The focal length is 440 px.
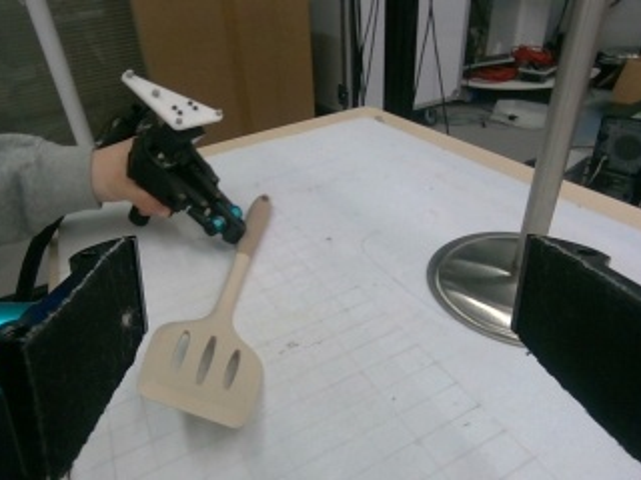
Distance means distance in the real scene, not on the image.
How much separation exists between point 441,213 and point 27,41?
8.188 ft

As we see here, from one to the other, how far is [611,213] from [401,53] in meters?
1.055

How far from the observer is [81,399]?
68mm

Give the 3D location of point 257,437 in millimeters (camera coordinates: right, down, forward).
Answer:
(-39, 120, 262)

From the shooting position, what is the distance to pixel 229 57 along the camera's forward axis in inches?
76.39

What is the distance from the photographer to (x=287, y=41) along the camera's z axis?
2020 millimetres

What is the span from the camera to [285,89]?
2.126 meters

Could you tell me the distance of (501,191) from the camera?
503 mm

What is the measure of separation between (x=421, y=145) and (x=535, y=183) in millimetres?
321

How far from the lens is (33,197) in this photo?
408 mm

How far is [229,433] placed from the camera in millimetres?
264

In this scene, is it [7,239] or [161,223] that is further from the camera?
[161,223]

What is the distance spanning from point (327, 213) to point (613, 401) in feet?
1.378

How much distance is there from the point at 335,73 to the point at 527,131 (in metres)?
1.092

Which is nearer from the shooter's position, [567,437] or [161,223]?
[567,437]

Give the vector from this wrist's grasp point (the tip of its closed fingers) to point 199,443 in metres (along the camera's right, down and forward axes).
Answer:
(-0.073, 0.118, 0.146)

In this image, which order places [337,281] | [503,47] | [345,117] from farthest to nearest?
[503,47] → [345,117] → [337,281]

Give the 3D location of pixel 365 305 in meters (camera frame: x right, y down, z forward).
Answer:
(0.036, 0.053, 0.357)

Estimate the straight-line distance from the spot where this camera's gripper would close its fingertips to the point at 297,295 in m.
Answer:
0.263

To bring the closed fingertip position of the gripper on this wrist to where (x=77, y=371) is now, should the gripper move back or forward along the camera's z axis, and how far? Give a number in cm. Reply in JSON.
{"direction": "back", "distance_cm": 4.6}

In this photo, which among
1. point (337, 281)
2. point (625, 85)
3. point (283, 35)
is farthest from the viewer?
point (625, 85)

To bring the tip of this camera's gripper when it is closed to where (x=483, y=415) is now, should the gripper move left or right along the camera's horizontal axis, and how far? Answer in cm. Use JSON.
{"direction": "right", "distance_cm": 9.8}

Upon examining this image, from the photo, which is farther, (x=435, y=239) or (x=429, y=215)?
(x=429, y=215)

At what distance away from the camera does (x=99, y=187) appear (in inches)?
16.81

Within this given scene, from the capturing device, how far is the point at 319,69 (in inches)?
97.79

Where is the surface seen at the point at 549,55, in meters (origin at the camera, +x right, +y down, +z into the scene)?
(1.358, -1.105, 2.706)

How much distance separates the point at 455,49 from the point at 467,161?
227.9cm
